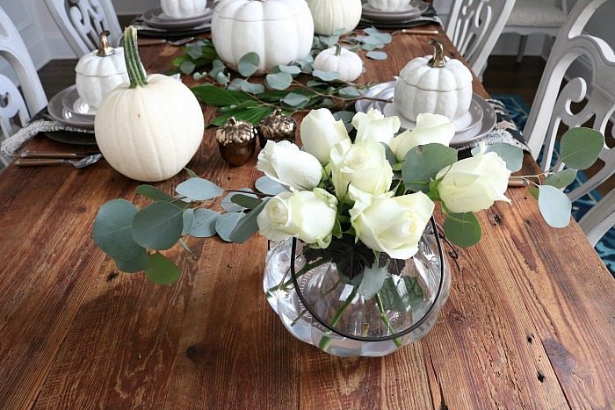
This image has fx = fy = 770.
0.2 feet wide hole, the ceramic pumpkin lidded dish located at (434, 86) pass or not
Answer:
nope
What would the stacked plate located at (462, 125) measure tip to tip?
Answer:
0.8 feet
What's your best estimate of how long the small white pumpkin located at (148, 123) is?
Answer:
0.8 feet
